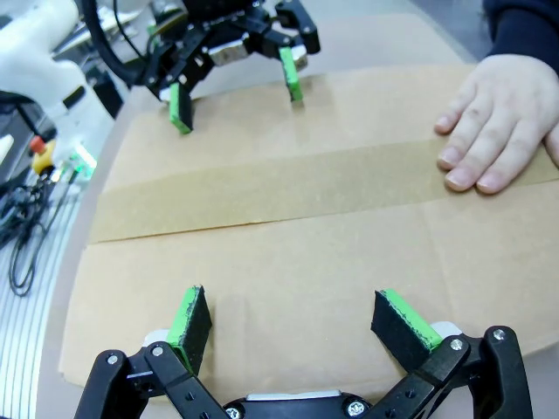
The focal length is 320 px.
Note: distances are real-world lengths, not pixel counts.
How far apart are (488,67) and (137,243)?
27.4 centimetres

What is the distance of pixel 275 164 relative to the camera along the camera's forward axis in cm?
20.5

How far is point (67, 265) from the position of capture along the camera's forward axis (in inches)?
12.92

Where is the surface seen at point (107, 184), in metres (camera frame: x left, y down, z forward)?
(0.131, -0.025, 0.217)

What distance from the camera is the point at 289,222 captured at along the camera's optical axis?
6.69 inches

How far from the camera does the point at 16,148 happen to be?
2153 mm

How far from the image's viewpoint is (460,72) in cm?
23.4

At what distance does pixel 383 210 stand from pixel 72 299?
0.624 feet

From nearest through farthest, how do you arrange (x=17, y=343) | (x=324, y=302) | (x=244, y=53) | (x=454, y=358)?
(x=454, y=358) < (x=324, y=302) < (x=244, y=53) < (x=17, y=343)

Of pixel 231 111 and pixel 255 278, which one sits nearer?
pixel 255 278

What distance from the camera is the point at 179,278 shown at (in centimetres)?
16.1

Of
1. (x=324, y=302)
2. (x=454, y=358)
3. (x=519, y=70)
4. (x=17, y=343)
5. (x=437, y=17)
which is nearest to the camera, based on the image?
(x=454, y=358)

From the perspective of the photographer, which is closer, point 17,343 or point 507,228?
point 507,228

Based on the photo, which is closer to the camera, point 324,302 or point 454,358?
point 454,358

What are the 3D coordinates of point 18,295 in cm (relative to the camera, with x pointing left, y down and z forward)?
(54.7, 16.4, 49.2)

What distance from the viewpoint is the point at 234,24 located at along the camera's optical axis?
0.769ft

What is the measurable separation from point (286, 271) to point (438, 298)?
7.4cm

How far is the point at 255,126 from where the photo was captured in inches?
9.11

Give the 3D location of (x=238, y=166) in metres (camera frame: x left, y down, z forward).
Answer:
(0.028, -0.034, 0.209)

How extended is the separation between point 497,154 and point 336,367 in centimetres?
15.9

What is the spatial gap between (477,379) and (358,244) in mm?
88

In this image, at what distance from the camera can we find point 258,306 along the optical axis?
5.70 inches

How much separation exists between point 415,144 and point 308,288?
0.122 m
